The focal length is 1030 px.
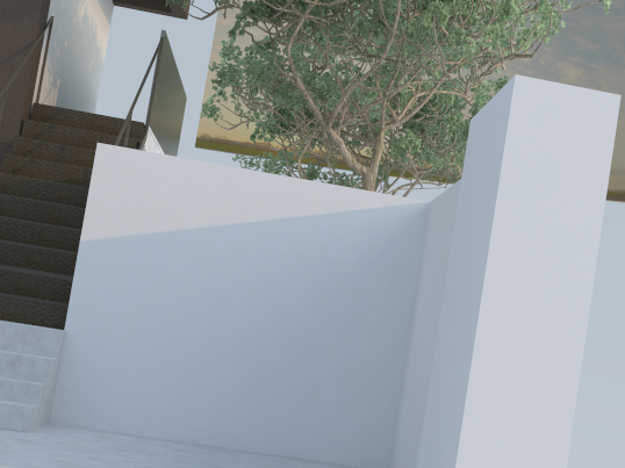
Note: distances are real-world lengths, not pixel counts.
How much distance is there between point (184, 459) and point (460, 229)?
10.1 ft

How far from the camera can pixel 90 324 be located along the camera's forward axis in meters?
8.26

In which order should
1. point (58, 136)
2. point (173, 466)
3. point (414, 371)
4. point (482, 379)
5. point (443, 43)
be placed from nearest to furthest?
point (482, 379) < point (173, 466) < point (414, 371) < point (443, 43) < point (58, 136)

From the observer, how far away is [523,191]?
4422 mm

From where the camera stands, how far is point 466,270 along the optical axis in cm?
482

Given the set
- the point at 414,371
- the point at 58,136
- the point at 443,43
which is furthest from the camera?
the point at 58,136

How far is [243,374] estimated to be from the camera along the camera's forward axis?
8.27 m

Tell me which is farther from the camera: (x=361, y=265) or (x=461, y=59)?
(x=461, y=59)

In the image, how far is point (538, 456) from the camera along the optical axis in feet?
14.2

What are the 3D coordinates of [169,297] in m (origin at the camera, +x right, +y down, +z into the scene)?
(-1.14, 0.52, 8.30)

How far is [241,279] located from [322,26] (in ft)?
11.0

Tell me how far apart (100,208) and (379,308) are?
236 cm

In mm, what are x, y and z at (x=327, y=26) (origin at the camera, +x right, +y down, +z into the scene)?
(166, -2196, 11049)

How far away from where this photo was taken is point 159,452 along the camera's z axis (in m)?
7.38

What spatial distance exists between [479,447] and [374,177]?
6.45 meters

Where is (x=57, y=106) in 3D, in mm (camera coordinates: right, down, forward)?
(-2856, -1428, 11988)

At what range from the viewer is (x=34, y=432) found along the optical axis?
24.5 ft

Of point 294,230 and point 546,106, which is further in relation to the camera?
point 294,230

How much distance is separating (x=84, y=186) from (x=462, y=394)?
6.38 meters

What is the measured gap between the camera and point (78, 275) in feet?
27.2

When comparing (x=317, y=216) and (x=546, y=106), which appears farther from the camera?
(x=317, y=216)

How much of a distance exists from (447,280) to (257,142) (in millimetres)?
17892

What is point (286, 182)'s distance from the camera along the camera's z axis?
27.7ft
